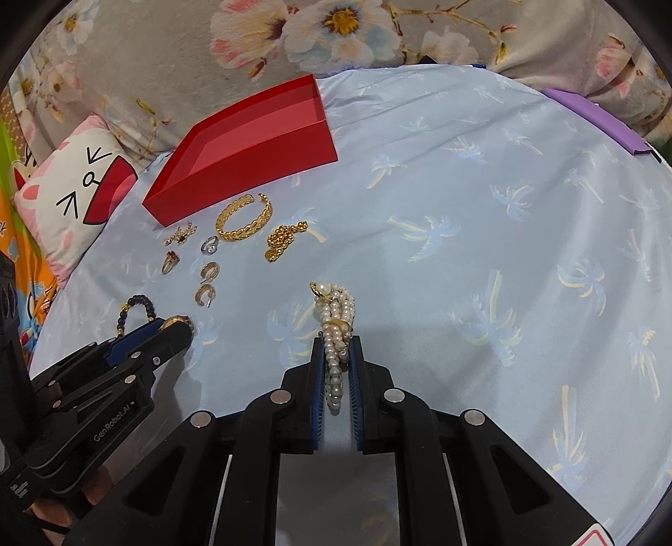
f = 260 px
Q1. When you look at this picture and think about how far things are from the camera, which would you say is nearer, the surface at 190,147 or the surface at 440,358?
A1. The closer one is the surface at 440,358.

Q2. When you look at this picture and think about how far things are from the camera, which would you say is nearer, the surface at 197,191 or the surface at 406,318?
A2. The closer one is the surface at 406,318.

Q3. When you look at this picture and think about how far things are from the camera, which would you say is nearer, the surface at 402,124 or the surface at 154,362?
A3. The closer one is the surface at 154,362.

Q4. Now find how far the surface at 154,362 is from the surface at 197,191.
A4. ~20.4 cm

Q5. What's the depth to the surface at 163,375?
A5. 14.7 cm, roughly.

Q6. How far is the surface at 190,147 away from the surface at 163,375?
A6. They're about 38.7 cm apart.

